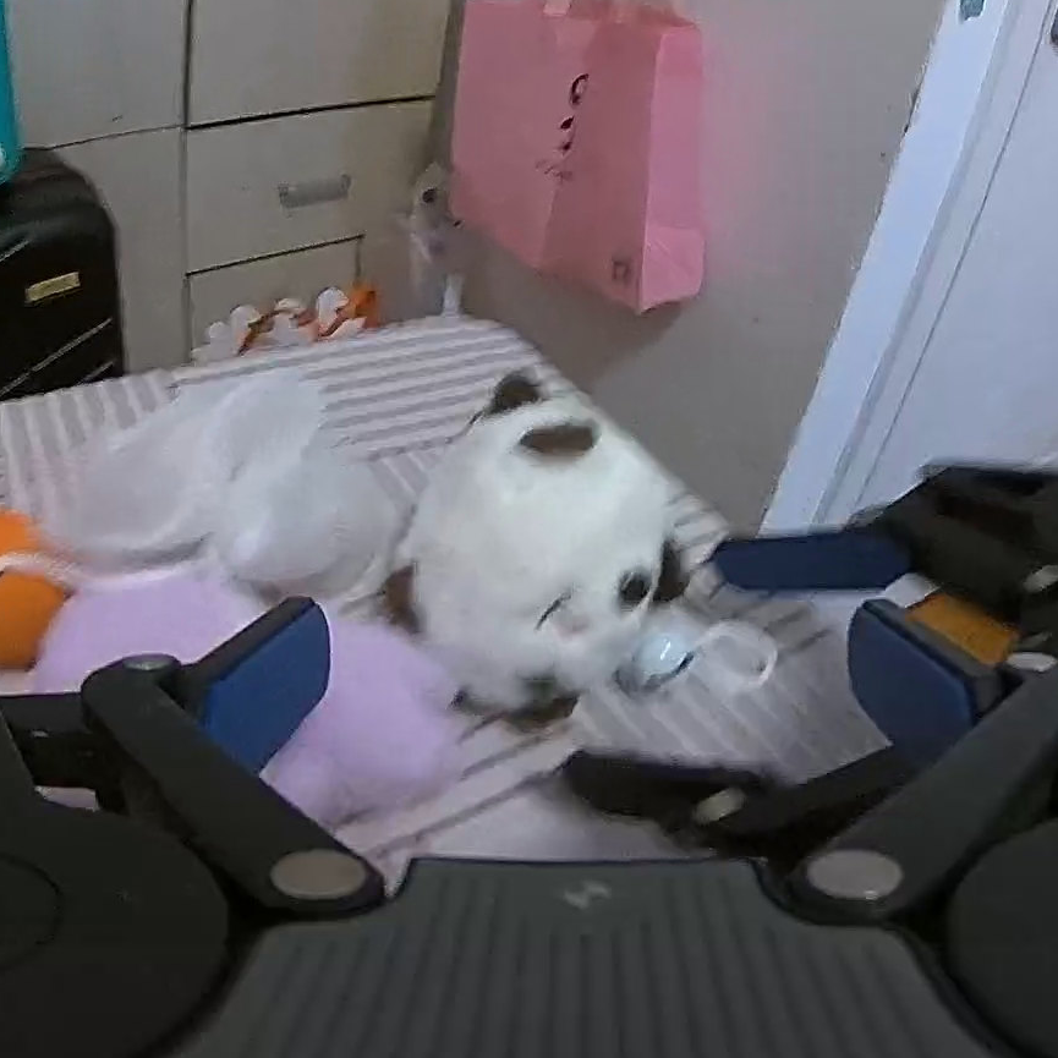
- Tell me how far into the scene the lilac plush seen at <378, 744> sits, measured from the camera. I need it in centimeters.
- around 19.2 cm
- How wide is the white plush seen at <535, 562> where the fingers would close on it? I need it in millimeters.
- around 65 mm
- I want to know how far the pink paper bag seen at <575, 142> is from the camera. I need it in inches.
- around 33.6 in
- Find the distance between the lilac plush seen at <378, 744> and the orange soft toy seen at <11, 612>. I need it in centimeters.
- around 9.8 cm
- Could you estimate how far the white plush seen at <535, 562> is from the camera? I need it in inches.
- around 8.2 in
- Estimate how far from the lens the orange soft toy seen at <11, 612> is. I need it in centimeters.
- around 18.9 cm
